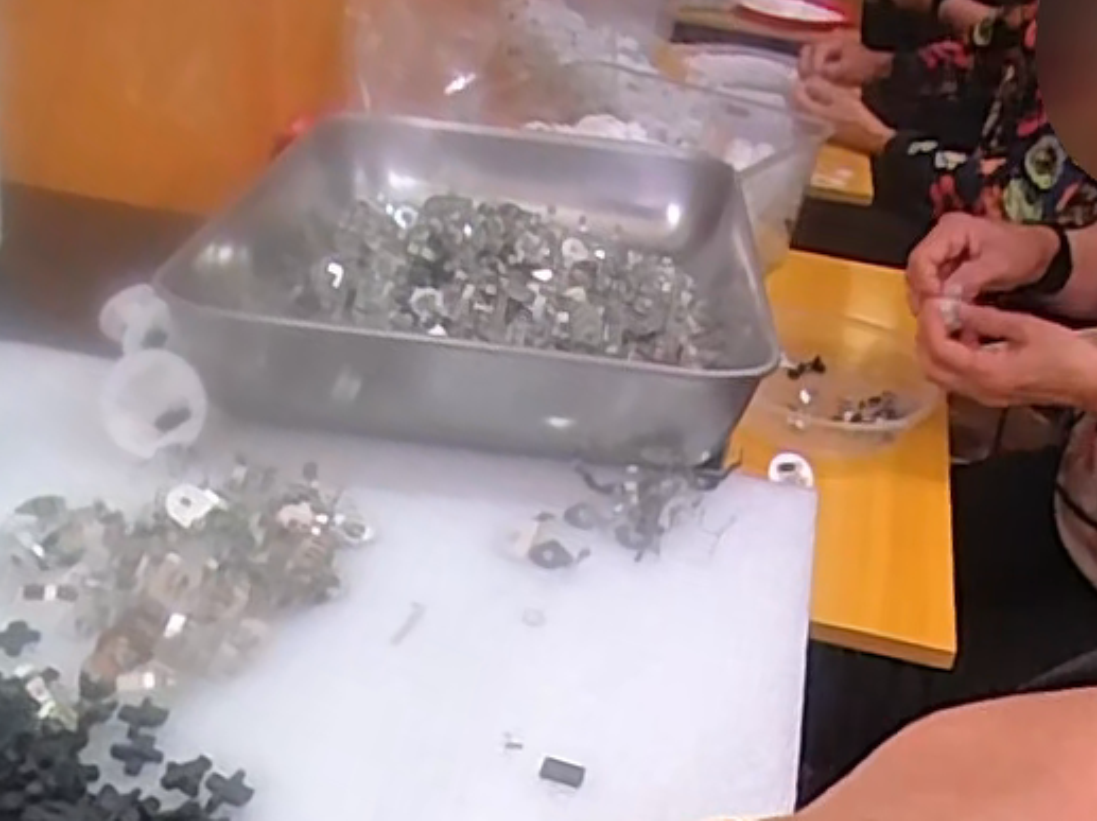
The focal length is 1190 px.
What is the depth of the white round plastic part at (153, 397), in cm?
36.5
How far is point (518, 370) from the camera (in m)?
0.444
